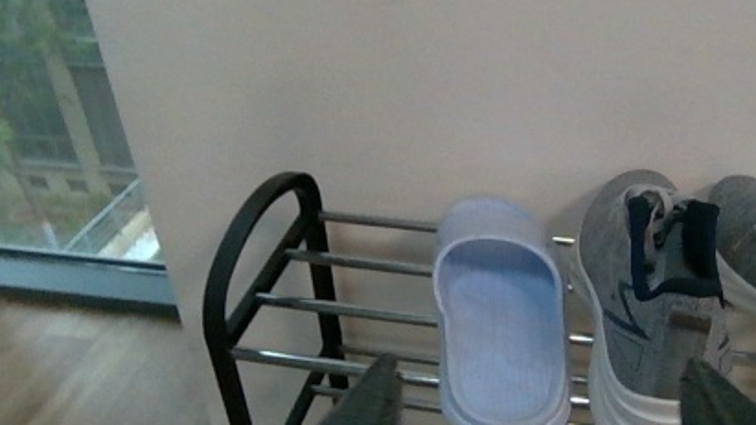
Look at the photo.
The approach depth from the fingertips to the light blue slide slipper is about 31.5 centimeters.
